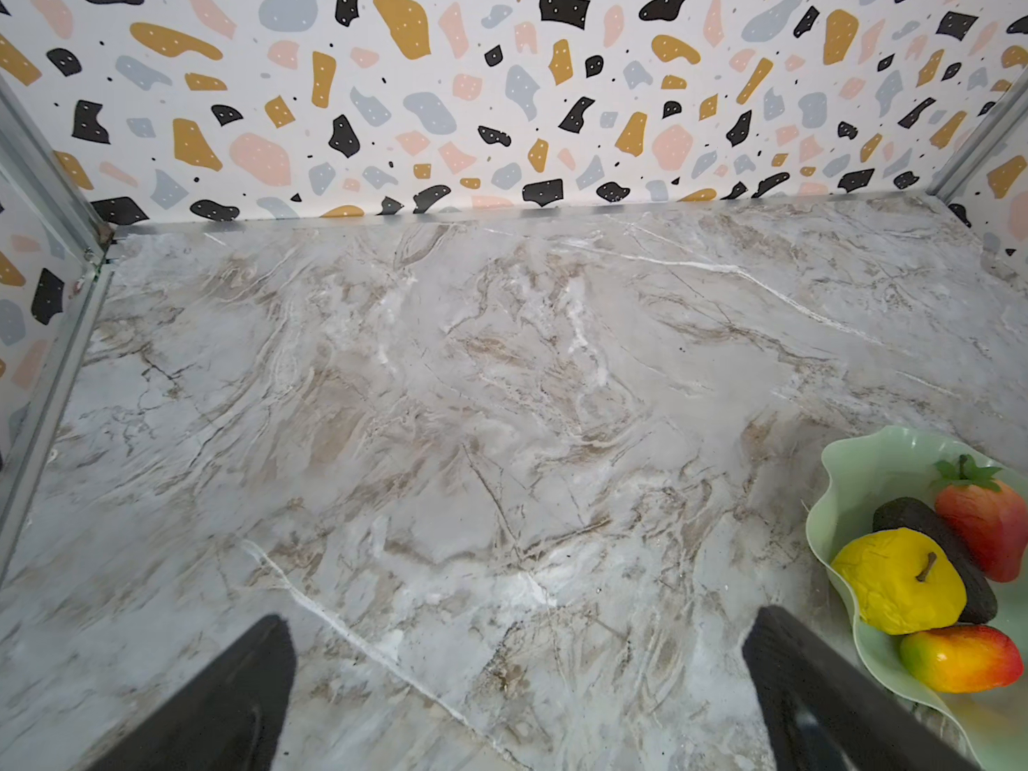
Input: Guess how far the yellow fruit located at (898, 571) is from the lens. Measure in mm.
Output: approximately 322 mm
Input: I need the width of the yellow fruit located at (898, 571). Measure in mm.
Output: approximately 67 mm
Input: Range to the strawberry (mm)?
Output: approximately 348 mm
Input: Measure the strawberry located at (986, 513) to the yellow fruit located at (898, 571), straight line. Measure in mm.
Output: approximately 95 mm
